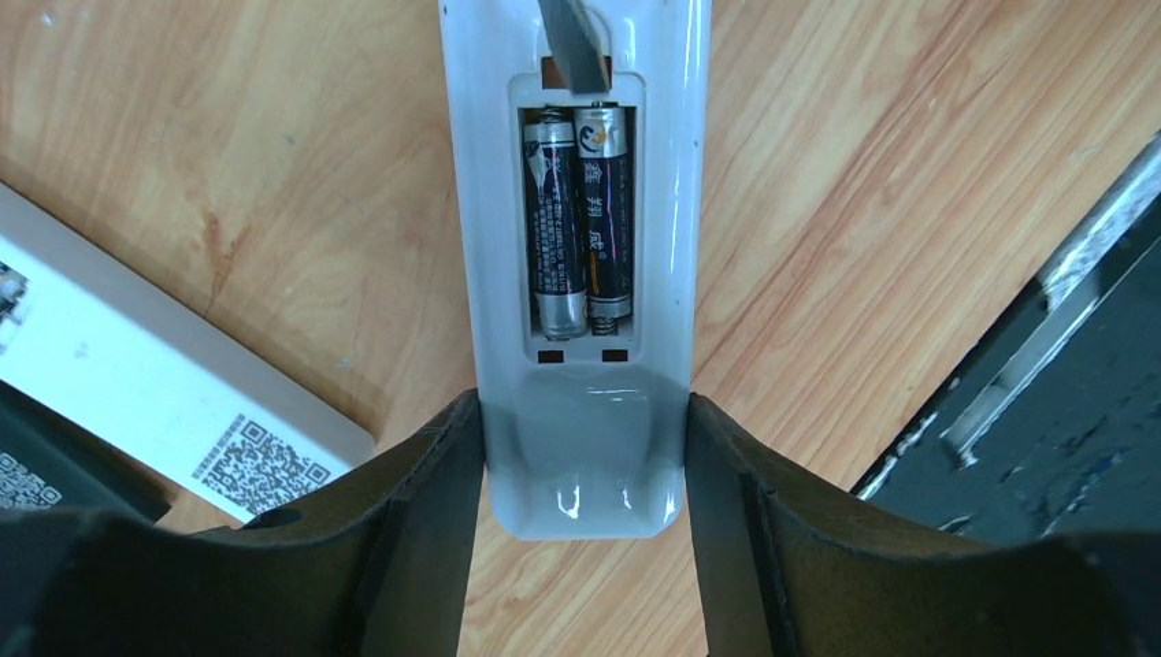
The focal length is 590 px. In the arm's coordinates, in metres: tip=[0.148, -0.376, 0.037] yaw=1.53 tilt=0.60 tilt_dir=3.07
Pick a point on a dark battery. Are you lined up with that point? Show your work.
Dark battery: pixel (603, 129)
Going straight down, the gripper lands at: (585, 403)
Error right in the image ≈ 0.002 m
Error up in the image ≈ 0.065 m
Image right, in the arm's axes = (cos(yaw), sin(yaw)) = (cos(1.53), sin(1.53)) = (0.041, 0.999)
Image up, in the arm's axes = (-sin(yaw), cos(yaw)) = (-0.999, 0.041)
Move = error right × image right + error up × image up = 0.002 × (0.041, 0.999) + 0.065 × (-0.999, 0.041) = (-0.065, 0.005) m
Goal = tip + move = (0.148, -0.376) + (-0.065, 0.005) = (0.083, -0.371) m
Length of the move = √((-0.065)² + 0.005²) = 0.065 m
Lined up (within 0.02 m)? 0.065 ≥ 0.02, so no
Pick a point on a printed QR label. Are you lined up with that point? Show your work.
Printed QR label: pixel (252, 471)
Going straight down, the gripper lands at: (585, 403)
Error right in the image ≈ -0.089 m
Error up in the image ≈ -0.023 m
Image right, in the arm's axes = (cos(yaw), sin(yaw)) = (cos(1.53), sin(1.53)) = (0.041, 0.999)
Image up, in the arm's axes = (-sin(yaw), cos(yaw)) = (-0.999, 0.041)
Move = error right × image right + error up × image up = -0.089 × (0.041, 0.999) + (-0.023) × (-0.999, 0.041) = (0.019, -0.090) m
Goal = tip + move = (0.148, -0.376) + (0.019, -0.090) = (0.167, -0.466) m
Length of the move = √(0.019² + (-0.090)²) = 0.092 m
Lined up (within 0.02 m)? 0.092 ≥ 0.02, so no
